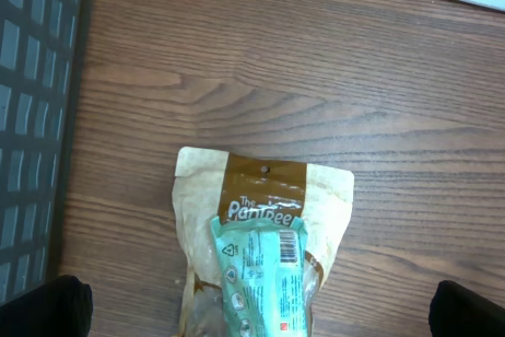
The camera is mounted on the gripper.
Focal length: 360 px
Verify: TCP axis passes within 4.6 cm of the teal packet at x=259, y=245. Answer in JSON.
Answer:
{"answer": false}
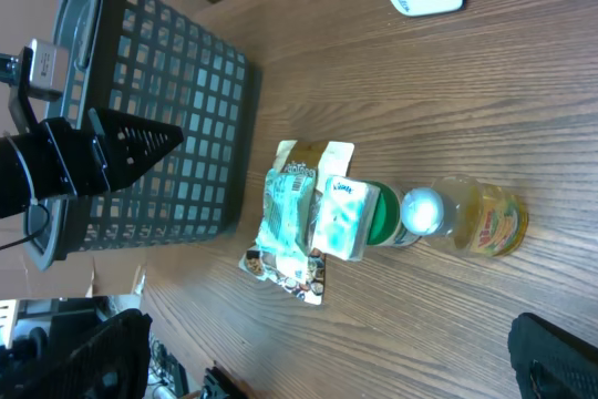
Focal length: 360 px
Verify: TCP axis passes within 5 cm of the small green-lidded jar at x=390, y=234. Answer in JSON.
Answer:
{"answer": false}
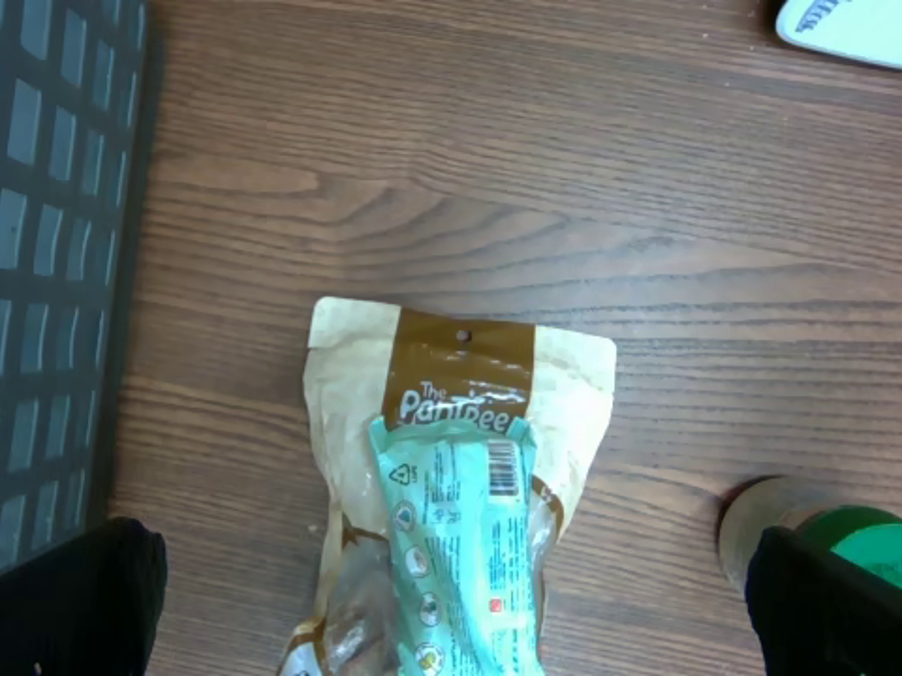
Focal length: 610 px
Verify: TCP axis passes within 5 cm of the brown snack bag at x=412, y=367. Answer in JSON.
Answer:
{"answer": false}
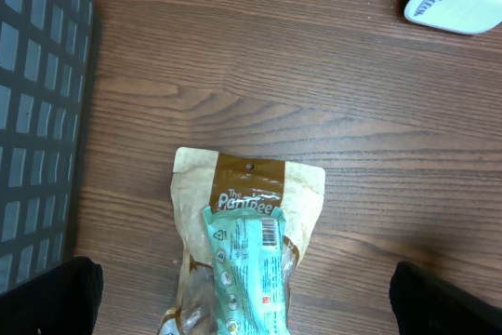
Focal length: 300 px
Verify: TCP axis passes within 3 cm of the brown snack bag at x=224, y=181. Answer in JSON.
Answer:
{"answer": false}
